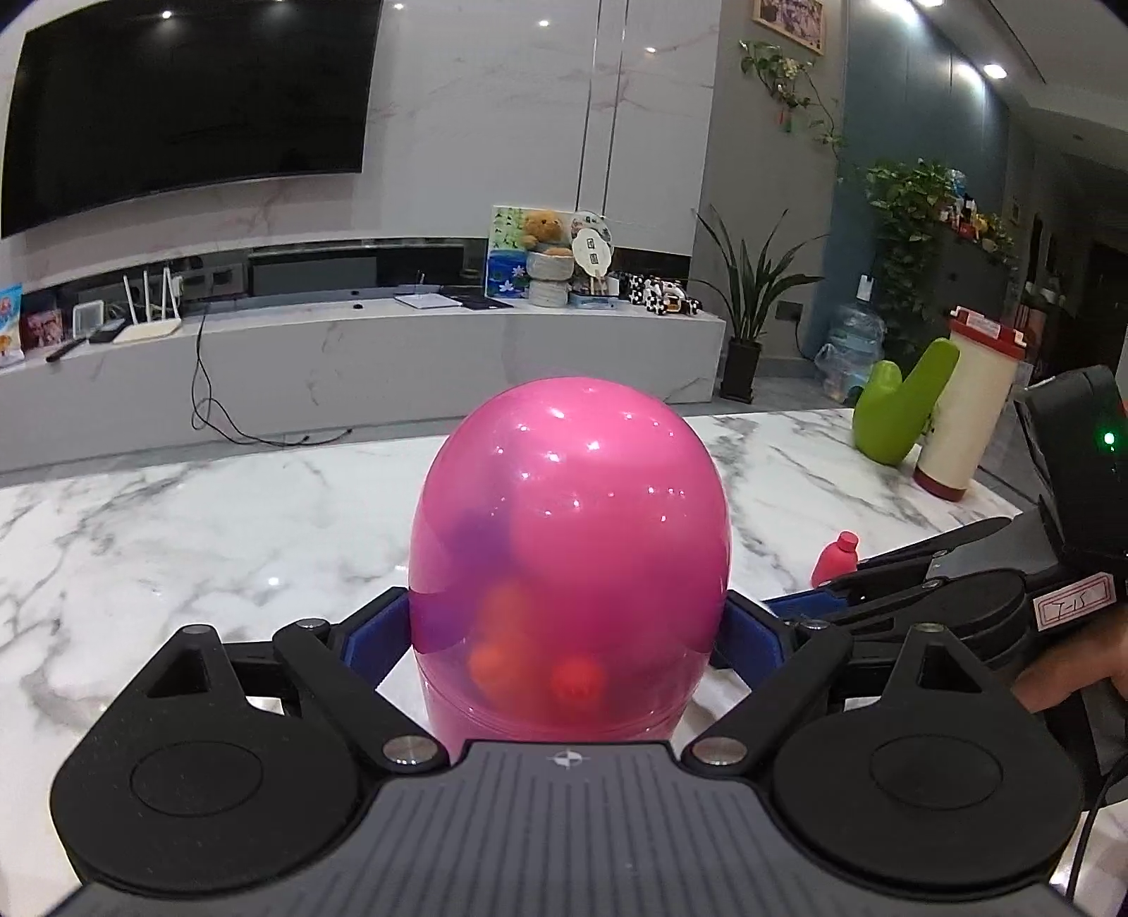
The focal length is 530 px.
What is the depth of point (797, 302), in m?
2.115
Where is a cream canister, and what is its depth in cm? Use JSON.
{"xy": [970, 402], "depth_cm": 40.3}
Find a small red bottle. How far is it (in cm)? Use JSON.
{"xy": [835, 560], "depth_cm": 29.3}
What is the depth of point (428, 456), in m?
0.411
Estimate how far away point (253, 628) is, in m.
0.227
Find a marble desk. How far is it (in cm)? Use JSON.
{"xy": [211, 522], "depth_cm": 29.5}
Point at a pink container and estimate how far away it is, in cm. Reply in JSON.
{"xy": [571, 556], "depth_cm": 9.9}
